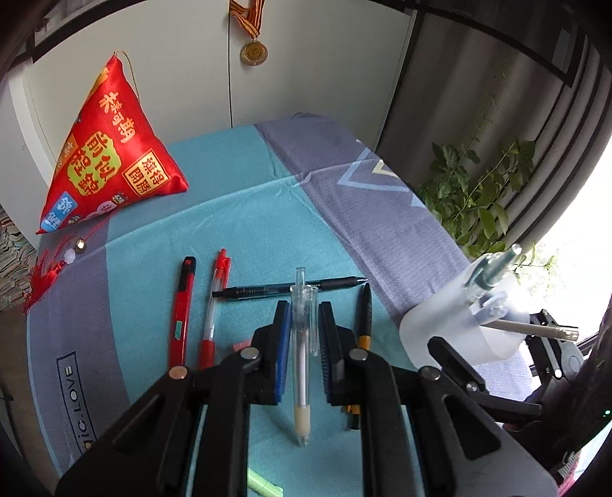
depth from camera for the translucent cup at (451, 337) 12.5 cm
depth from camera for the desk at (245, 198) 26.0 cm
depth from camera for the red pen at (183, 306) 17.7 cm
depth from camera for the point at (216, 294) 18.3 cm
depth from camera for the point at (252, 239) 23.2 cm
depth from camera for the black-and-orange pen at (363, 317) 19.3 cm
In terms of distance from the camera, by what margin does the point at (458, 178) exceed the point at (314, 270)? 17.2 cm
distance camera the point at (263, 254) 22.4 cm
